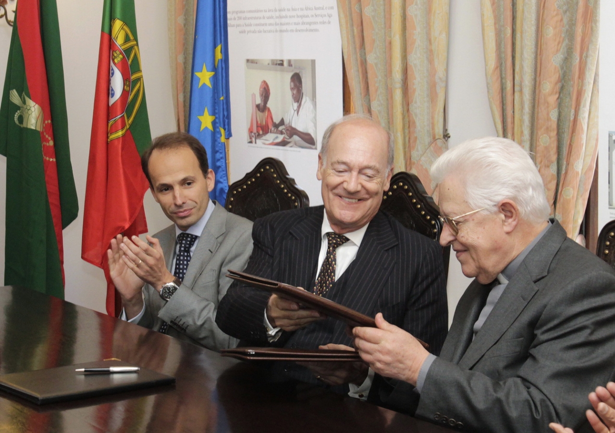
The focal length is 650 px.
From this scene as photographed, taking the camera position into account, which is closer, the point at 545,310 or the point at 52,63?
the point at 545,310

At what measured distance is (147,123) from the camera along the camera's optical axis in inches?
167

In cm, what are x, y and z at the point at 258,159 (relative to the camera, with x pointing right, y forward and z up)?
(-37, 491, 42)

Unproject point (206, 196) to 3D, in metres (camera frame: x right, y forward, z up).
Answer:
(-0.44, 2.88, 0.09)

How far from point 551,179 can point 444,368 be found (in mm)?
1949

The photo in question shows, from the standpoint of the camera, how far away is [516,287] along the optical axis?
5.52 ft

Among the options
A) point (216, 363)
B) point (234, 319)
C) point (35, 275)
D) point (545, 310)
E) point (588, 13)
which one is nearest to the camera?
point (545, 310)

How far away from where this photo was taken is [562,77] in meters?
3.24

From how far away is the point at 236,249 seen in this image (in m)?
2.73

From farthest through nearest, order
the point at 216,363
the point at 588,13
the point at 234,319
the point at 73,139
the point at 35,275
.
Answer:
the point at 73,139
the point at 35,275
the point at 588,13
the point at 234,319
the point at 216,363

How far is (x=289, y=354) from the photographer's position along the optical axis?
1555mm

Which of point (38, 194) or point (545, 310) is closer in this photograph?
point (545, 310)

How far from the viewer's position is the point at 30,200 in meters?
3.99

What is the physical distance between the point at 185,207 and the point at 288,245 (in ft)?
1.86

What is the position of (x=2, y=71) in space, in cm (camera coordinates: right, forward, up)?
(-209, 448, 99)

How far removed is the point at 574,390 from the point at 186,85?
169 inches

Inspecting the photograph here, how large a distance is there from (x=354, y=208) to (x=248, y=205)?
2.99ft

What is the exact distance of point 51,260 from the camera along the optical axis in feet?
13.3

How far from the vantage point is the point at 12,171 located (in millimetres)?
4035

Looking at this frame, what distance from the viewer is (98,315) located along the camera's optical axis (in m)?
2.45

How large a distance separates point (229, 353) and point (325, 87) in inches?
120

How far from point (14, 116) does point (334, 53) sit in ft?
6.74
